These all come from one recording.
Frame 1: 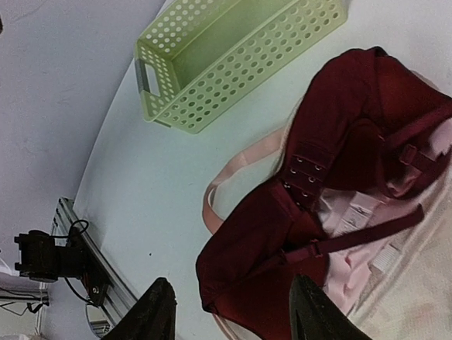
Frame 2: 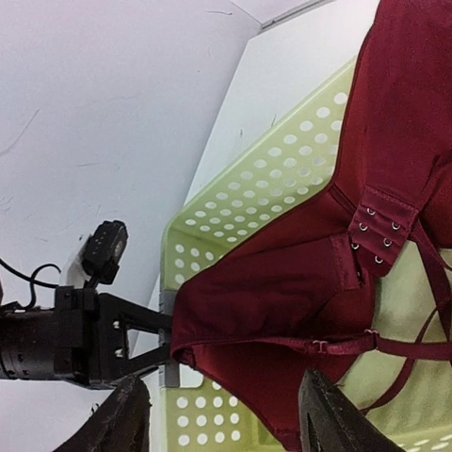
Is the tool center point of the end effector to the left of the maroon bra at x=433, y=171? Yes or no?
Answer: Yes.
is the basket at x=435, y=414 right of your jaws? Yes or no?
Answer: Yes.
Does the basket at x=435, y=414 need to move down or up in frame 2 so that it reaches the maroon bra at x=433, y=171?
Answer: up
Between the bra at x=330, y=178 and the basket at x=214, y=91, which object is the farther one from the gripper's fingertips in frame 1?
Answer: basket
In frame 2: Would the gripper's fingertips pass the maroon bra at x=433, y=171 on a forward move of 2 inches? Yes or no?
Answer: No.
